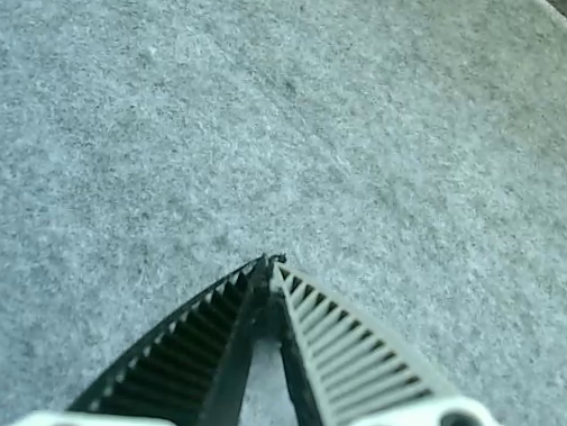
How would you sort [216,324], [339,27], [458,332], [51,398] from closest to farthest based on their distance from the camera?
[216,324], [51,398], [458,332], [339,27]

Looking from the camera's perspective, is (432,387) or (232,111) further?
(232,111)

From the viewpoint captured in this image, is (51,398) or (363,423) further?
(51,398)

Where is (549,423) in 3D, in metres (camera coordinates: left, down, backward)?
(-0.103, 0.081, -0.195)

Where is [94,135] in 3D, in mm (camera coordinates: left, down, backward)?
(68, -28, -183)

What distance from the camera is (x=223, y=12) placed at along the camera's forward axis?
22.6 centimetres

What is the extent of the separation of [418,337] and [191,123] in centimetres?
12.0

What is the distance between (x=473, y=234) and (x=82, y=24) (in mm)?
184

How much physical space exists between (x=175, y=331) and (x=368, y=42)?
0.191 meters

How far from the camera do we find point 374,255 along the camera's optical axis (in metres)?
0.200

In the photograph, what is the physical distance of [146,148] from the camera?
18.7cm

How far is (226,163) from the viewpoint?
0.196 metres

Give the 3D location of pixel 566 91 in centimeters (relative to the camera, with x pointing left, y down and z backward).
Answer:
(-16.2, -7.0, -28.5)

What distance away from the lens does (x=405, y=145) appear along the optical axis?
0.229 meters

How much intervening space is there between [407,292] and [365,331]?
0.333ft

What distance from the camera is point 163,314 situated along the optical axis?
167 mm

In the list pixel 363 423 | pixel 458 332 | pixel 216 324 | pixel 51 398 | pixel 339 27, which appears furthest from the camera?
pixel 339 27

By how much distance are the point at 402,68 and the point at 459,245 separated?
3.70 inches

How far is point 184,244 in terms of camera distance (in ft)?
0.583

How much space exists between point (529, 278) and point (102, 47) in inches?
7.98

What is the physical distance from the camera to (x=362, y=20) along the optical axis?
253 mm

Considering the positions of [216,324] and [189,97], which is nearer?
[216,324]

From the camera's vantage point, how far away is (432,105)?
0.245 m
